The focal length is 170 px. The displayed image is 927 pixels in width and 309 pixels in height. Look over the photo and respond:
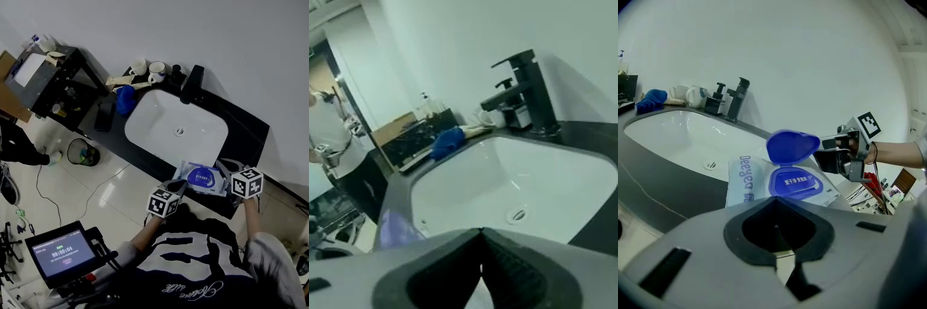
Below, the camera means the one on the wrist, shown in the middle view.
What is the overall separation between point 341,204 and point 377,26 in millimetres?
2672

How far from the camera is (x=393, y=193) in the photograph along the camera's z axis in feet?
1.598

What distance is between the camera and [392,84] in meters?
2.082

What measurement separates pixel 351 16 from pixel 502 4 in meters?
2.620

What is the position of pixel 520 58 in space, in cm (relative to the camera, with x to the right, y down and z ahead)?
(11.2, -19.4, 30.6)

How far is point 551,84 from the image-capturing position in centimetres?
34.2

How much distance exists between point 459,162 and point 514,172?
177mm

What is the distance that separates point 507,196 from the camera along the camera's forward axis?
46.0cm

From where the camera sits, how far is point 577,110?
0.316 meters

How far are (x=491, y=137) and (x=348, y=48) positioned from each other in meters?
2.462

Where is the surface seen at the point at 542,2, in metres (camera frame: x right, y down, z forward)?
(0.142, -0.286, 0.236)

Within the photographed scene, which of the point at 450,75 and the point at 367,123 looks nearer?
the point at 450,75

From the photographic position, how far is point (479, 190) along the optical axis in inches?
20.41

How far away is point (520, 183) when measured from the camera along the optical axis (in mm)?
448

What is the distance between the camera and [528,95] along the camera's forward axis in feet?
1.133

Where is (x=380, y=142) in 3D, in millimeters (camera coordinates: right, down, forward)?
(-1099, -143, 2180)

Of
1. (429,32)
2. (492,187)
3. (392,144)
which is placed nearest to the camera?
(492,187)

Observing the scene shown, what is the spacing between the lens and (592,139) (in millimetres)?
257

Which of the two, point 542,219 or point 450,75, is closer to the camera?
point 542,219

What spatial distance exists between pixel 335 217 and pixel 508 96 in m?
3.396

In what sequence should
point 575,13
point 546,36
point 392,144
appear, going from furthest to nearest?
point 392,144, point 546,36, point 575,13

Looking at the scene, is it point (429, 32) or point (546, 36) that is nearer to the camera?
point (546, 36)

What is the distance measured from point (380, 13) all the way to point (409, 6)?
139.4cm
